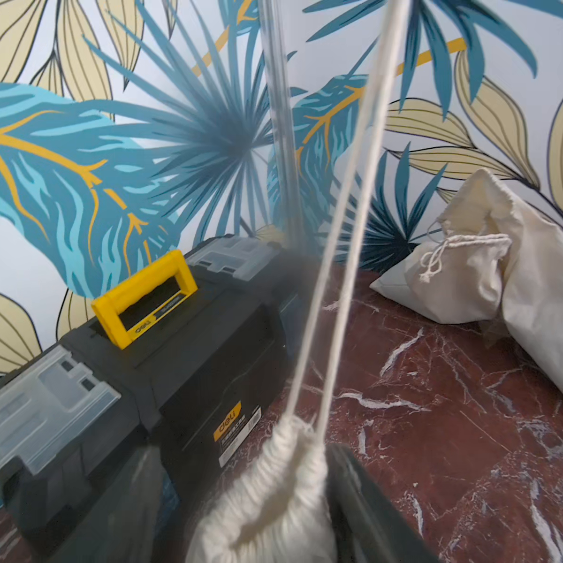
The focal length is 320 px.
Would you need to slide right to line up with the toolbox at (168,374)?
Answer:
nope
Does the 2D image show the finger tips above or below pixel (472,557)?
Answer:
above
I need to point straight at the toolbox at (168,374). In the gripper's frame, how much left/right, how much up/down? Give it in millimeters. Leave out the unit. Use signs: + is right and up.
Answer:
-71, -128
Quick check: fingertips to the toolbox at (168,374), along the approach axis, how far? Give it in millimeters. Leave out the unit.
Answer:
174
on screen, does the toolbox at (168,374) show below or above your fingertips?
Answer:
above
